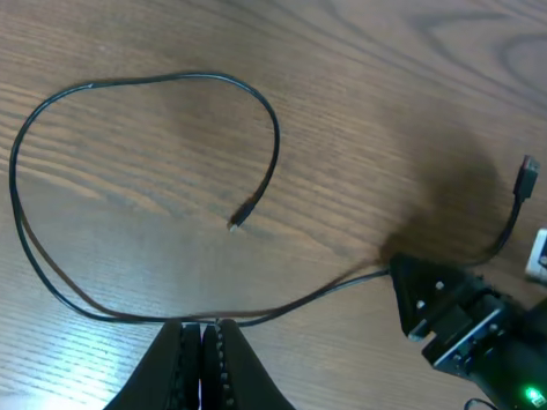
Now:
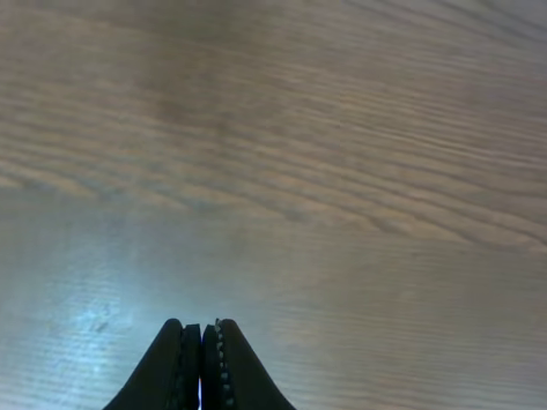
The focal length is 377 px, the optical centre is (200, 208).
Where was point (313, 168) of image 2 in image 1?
[362, 209]
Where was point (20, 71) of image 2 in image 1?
[117, 99]
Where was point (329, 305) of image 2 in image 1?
[366, 336]
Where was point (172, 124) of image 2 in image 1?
[243, 158]
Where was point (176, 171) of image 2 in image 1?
[241, 200]
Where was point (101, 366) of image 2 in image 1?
hidden
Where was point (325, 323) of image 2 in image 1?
[362, 354]
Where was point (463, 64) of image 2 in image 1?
[499, 131]
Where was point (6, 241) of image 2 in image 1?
[85, 247]
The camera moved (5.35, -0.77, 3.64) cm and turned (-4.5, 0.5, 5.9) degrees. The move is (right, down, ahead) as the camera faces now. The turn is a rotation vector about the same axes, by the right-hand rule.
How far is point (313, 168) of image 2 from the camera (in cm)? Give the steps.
Match in image 1: (362, 209)
Lens distortion: small
Corrected for the turn = (362, 209) rotated by (4.5, -0.5, -5.9) degrees = (357, 163)
Shift in x = 357 − 313 = 44 px
Pixels from centre = 357 − 200 = 157 px
Depth = (focal length × move right − pixels from centre × move ahead) / shift = (377 × 5.35 − 157 × 3.64) / 44 = (2016.95 − 571.48) / 44 = 1445.47 / 44 = 32.9 cm
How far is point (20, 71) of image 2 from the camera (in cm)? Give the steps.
Match in image 1: (117, 99)
Lens distortion: small
Corrected for the turn = (117, 99) rotated by (4.5, -0.5, -5.9) degrees = (99, 76)
Shift in x = 99 − 20 = 79 px
Pixels from centre = 99 − 200 = -101 px
Depth = (focal length × move right − pixels from centre × move ahead) / shift = (377 × 5.35 − (-101) × 3.64) / 79 = (2016.95 − (-367.64)) / 79 = 2384.59 / 79 = 30.2 cm
